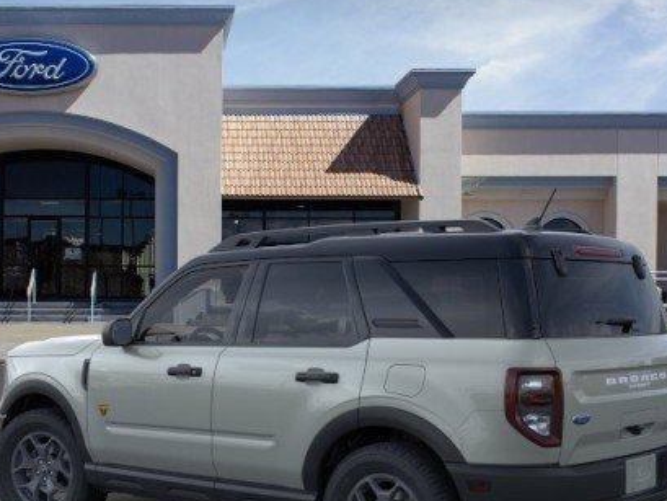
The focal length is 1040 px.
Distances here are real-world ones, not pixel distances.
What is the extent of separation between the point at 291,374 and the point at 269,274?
0.66 m

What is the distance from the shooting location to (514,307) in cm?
471

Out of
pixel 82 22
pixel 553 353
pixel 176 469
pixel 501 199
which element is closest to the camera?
pixel 553 353

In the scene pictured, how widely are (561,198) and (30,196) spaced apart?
16696 mm

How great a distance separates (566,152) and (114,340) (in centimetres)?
2806

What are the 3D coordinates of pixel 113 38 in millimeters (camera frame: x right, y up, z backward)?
(-5828, 5605, -28011)

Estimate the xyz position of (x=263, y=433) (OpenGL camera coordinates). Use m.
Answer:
(-0.37, -0.96, -5.40)

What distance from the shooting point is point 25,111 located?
28123 millimetres

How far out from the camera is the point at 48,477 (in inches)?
258

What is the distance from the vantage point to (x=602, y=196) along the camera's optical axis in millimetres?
33574

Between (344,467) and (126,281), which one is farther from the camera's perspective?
(126,281)

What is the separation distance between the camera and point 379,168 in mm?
29747

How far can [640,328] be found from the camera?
5330 mm

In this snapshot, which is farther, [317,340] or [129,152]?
[129,152]

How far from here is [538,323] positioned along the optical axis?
15.4ft

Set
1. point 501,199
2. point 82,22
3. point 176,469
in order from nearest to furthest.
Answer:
point 176,469
point 82,22
point 501,199

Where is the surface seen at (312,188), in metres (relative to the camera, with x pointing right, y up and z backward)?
(-0.59, 1.72, -29.10)

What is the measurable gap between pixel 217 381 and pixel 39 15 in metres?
24.4

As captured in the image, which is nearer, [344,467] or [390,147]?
[344,467]

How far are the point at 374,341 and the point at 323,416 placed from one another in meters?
0.46

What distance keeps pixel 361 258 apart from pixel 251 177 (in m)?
24.2

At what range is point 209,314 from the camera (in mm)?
6006

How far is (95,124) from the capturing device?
28.2 m
